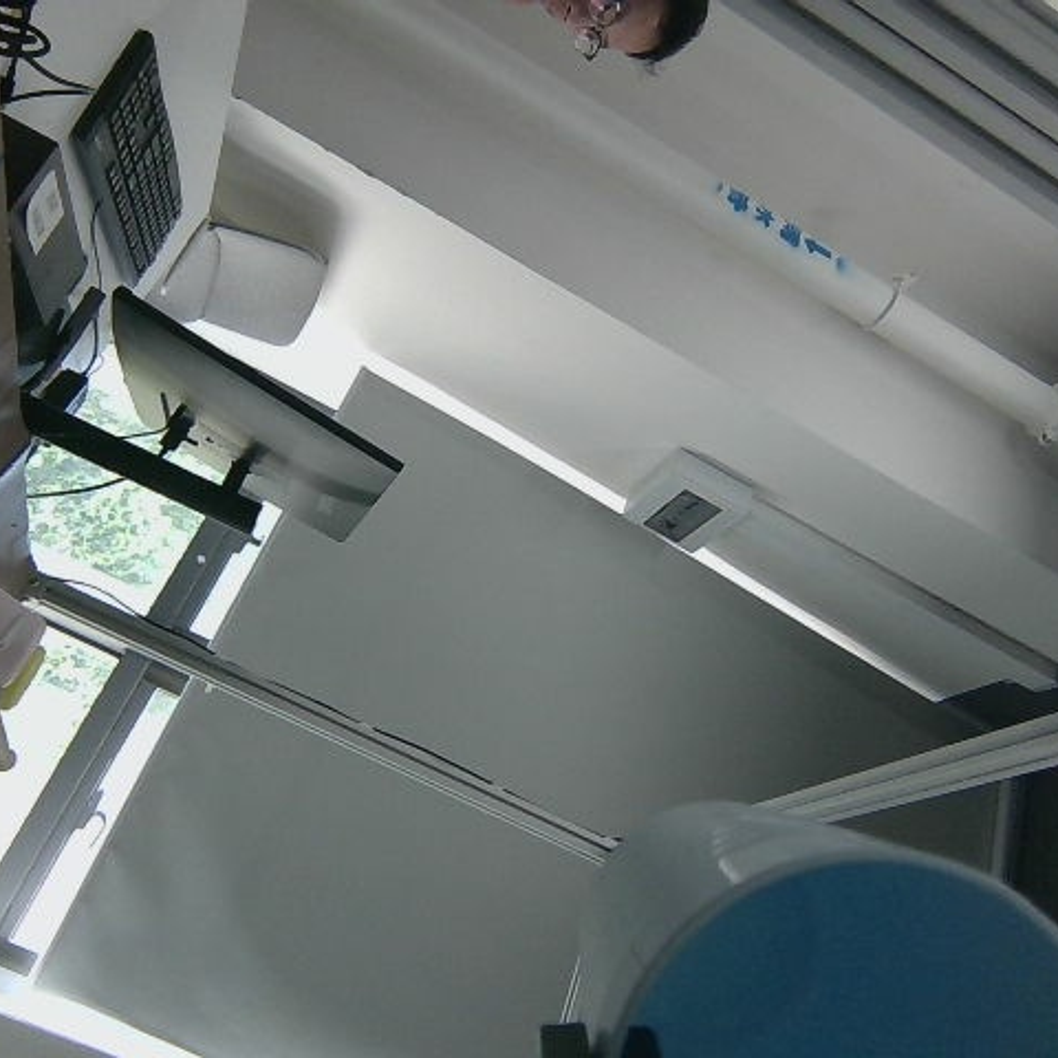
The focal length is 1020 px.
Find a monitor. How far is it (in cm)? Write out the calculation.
Position in the image: (261, 430)
Endpoints: (117, 349), (374, 503)
Apparent size = √((374 - 117)² + (503 - 349)²) = 300 px
True size ≈ 31.2 cm
Distance = focal length · true size / apparent size = 1020 · 31.2 / 300 = 106.1 cm
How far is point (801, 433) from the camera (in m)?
2.482
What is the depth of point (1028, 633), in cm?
286.8
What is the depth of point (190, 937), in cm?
232.1
